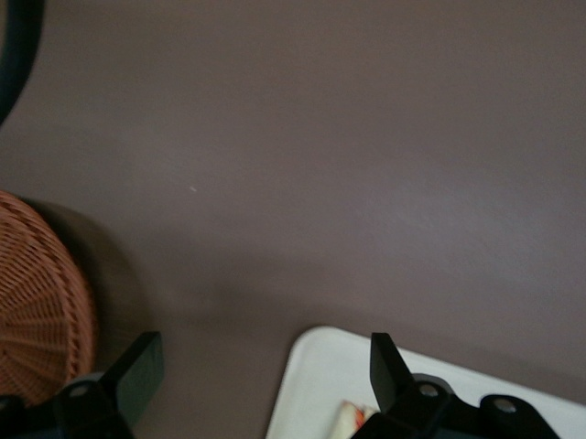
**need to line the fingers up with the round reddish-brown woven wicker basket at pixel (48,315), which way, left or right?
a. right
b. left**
b

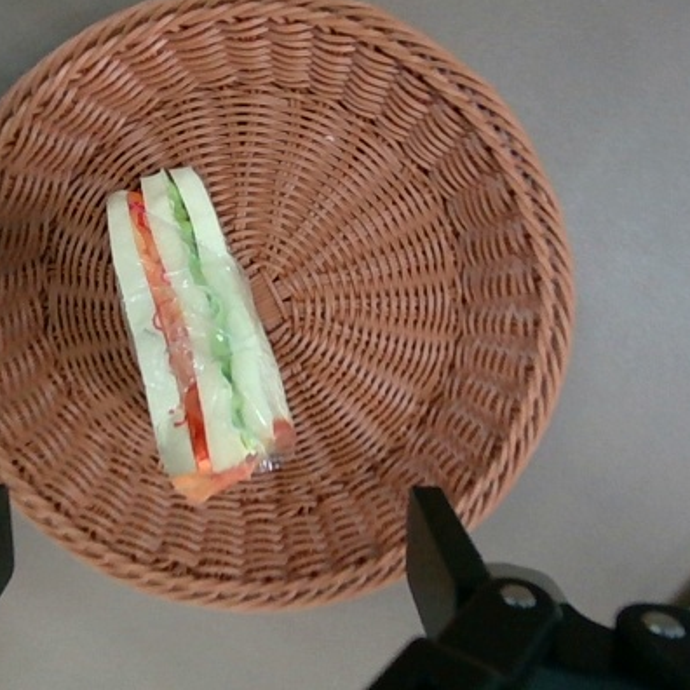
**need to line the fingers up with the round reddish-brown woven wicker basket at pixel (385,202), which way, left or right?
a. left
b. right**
b

